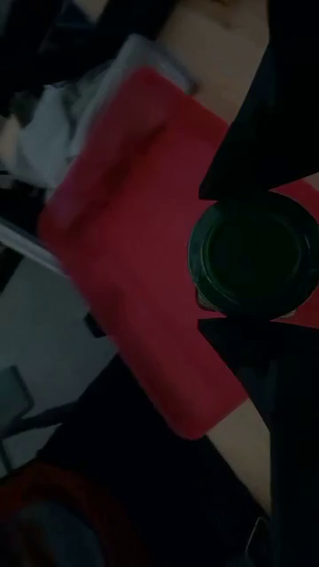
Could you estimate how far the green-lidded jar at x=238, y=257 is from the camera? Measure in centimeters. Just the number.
9.3
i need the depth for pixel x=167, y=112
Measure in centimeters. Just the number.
28.6
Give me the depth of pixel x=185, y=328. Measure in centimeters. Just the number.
28.2
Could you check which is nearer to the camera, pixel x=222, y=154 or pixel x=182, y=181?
pixel x=222, y=154
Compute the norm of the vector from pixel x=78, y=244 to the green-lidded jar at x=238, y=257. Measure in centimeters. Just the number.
26.4
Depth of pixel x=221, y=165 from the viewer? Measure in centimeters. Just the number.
8.4
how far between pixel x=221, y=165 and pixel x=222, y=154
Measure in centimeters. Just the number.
0.3
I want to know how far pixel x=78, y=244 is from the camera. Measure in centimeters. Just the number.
32.6
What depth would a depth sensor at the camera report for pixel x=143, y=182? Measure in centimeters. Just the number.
31.2
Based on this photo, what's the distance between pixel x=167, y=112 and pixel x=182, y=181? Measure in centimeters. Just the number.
7.0
